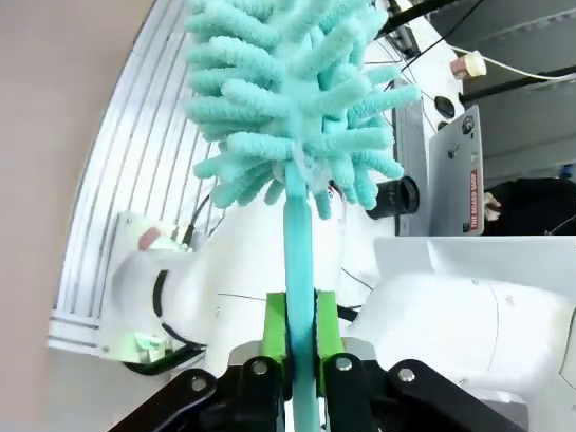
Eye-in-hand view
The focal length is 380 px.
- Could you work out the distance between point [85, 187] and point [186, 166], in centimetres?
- 13.6 cm
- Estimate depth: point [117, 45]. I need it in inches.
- 16.4 in
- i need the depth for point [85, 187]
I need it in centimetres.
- 40.2 cm
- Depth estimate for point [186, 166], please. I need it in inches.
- 19.1 in
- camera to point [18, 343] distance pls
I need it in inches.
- 13.6 in
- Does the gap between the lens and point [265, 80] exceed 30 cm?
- no
